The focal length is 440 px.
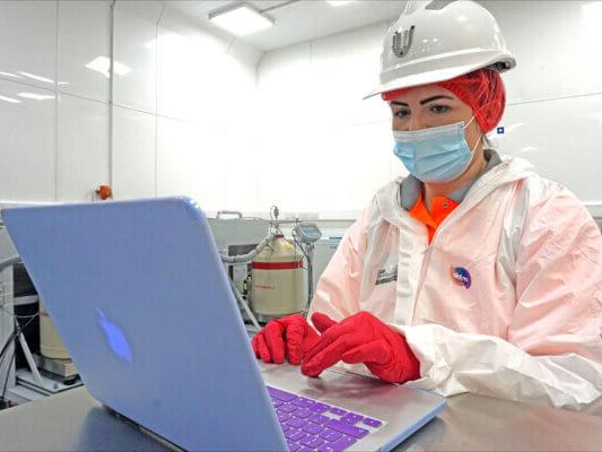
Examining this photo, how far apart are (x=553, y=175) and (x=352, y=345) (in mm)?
3525

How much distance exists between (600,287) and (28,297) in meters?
2.37

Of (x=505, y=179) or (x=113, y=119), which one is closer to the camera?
(x=505, y=179)

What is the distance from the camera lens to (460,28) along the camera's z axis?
3.41 ft

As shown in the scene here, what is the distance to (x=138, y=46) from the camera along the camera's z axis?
13.6 ft

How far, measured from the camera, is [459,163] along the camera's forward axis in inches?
44.0

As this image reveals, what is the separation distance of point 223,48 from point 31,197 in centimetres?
262

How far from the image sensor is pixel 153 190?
4274 millimetres

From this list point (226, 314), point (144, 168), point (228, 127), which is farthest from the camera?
point (228, 127)

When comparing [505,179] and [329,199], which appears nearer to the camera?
[505,179]

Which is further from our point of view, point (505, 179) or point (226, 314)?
point (505, 179)

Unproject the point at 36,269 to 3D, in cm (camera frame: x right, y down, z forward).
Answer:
(-29, 5, 50)

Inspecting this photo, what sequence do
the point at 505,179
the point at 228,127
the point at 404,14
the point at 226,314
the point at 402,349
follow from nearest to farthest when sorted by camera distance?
the point at 226,314 < the point at 402,349 < the point at 505,179 < the point at 404,14 < the point at 228,127

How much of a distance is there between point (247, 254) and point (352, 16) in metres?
3.05

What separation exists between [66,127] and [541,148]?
3885 mm

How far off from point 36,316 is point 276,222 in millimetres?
1491

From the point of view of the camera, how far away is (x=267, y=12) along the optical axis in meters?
4.41

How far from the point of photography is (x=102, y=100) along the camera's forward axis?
3888mm

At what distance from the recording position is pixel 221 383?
35 centimetres

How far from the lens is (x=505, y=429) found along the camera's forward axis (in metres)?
0.50

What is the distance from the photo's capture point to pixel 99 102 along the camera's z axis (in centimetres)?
387

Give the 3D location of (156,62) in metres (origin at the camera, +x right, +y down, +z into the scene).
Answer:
(-1.39, -1.57, 4.31)

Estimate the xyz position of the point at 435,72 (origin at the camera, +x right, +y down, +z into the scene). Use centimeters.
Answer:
(31, -36, 103)
